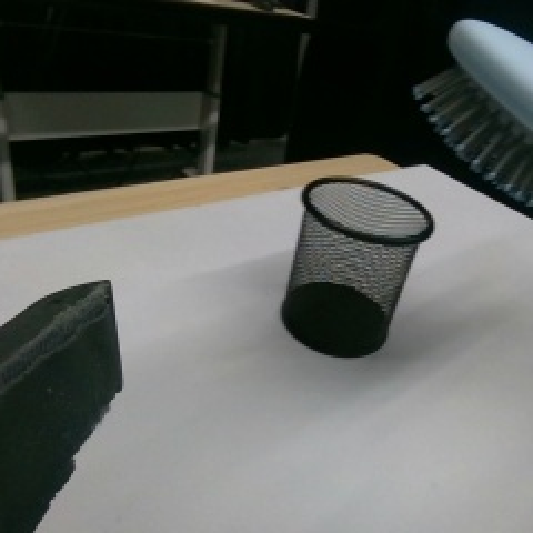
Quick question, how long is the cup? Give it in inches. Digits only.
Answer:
5.1
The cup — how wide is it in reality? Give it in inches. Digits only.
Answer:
3.0
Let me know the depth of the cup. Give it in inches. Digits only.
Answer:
12.4
